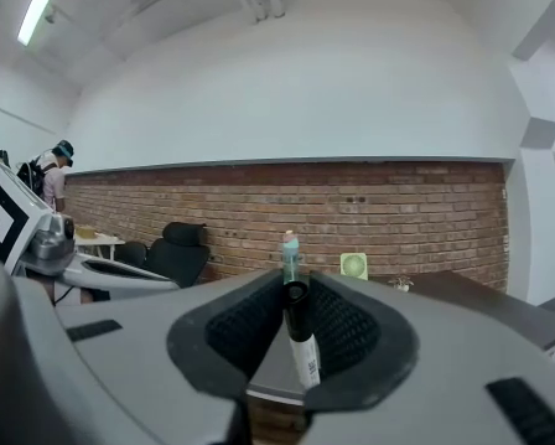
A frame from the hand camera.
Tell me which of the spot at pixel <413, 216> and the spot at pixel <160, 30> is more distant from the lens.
The spot at pixel <160, 30>.

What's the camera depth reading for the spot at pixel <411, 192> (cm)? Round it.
~94 centimetres.

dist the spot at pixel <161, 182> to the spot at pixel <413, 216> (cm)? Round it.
~190 centimetres.

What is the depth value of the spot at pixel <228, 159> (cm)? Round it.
~113 centimetres.

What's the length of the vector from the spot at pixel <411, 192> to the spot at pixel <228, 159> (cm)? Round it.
~115 centimetres.

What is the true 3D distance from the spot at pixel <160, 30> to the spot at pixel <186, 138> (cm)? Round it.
~180 centimetres.

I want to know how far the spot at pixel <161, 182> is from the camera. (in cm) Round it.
~148 centimetres.

